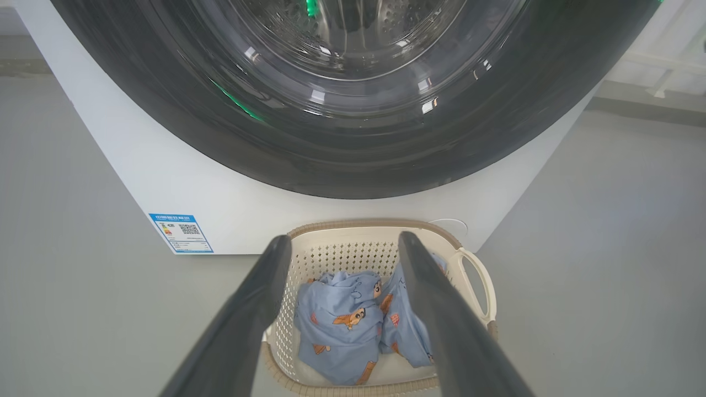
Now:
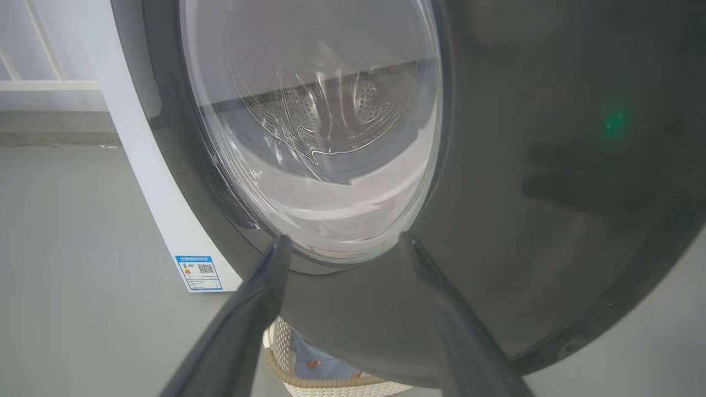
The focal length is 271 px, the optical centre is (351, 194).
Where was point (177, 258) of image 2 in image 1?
[153, 216]
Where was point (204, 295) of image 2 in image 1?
[191, 257]
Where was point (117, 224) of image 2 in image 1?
[94, 170]
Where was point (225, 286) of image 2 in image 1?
[216, 248]
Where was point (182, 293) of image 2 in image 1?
[166, 256]
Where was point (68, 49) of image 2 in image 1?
out of view
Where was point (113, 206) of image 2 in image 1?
[90, 148]
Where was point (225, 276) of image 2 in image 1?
[213, 238]
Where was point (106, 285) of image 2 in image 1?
[81, 242]
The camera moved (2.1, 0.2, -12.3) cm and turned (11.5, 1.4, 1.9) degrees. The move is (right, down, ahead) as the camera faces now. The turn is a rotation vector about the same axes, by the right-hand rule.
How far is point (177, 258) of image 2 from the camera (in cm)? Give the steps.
In image 1: (153, 216)
Lens distortion: small
With the camera's turn undone = (153, 216) rotated by (-11.5, -1.4, -1.9) degrees = (136, 281)
Shift in x = 136 - 177 = -41 px
Pixels from centre = 136 - 351 = -215 px
Depth = (focal length * move right - pixels from centre * move ahead) / shift = (271 * 2.1 - (-215) * (-12.3)) / (-41) = (569.1 - 2644.5) / (-41) = -2075.4 / (-41) = 50.6 cm
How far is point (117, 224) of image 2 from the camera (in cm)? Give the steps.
In image 1: (94, 170)
Lens distortion: too large to triangulate
Depth by eye: about 72.1 cm
